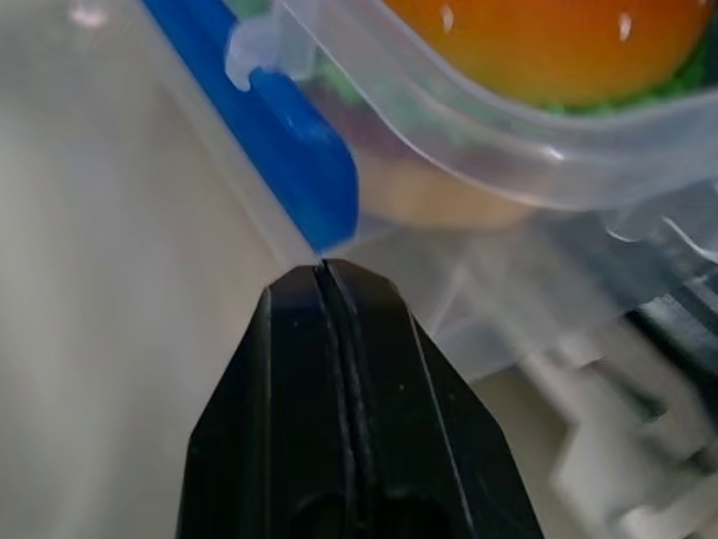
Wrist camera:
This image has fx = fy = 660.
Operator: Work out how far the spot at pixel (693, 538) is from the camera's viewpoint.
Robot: roughly 0.149 meters
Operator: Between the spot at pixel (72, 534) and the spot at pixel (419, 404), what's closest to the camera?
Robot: the spot at pixel (419, 404)
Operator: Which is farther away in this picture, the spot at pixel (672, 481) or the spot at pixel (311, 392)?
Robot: the spot at pixel (672, 481)
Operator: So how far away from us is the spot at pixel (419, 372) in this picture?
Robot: roughly 0.070 meters
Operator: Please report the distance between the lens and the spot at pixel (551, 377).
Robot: roughly 0.150 meters
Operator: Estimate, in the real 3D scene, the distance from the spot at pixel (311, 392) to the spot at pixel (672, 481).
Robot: roughly 0.108 meters
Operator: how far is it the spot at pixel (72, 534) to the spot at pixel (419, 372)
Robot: roughly 0.098 meters
